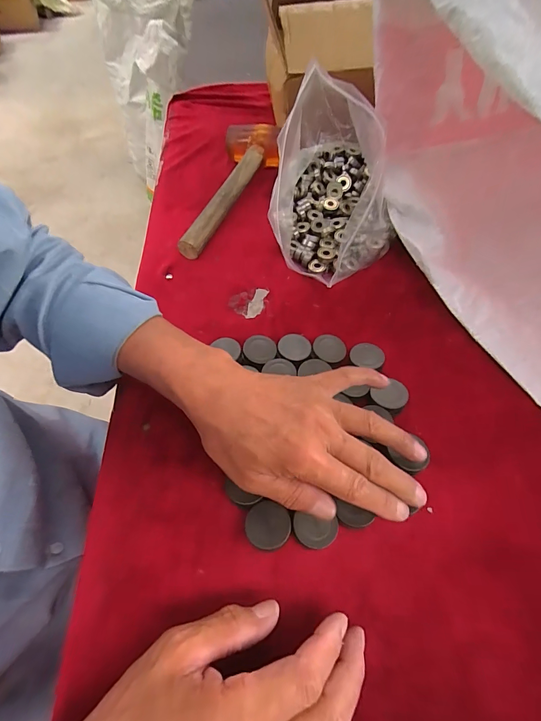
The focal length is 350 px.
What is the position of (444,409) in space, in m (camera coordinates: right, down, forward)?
(0.156, 0.044, 0.317)

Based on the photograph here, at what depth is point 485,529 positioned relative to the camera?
27.0cm

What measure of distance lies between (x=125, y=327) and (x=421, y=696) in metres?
0.315

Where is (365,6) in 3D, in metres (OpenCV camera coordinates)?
(0.150, -0.558, 0.558)

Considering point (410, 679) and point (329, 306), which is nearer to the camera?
point (410, 679)

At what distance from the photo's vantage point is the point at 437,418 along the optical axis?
313mm

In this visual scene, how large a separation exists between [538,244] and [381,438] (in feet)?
1.241

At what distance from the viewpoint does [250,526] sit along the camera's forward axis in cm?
25.7

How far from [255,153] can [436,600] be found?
0.573 m

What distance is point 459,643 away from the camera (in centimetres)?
22.8

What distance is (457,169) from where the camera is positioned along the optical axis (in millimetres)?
501

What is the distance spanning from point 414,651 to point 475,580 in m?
0.065

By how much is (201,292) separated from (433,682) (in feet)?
1.273

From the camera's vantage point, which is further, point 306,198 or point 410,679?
point 306,198

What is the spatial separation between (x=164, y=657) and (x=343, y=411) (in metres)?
0.176

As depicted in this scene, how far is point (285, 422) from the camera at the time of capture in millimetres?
237

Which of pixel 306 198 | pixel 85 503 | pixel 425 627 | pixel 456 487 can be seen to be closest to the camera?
pixel 425 627

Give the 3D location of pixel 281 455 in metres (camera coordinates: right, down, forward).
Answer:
(0.007, 0.061, 0.229)

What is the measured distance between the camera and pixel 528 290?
399 mm

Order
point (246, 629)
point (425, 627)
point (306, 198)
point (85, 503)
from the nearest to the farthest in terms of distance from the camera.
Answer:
point (246, 629)
point (425, 627)
point (85, 503)
point (306, 198)

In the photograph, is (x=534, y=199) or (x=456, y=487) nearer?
(x=456, y=487)

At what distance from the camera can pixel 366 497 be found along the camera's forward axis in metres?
0.238

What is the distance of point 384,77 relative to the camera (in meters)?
0.382
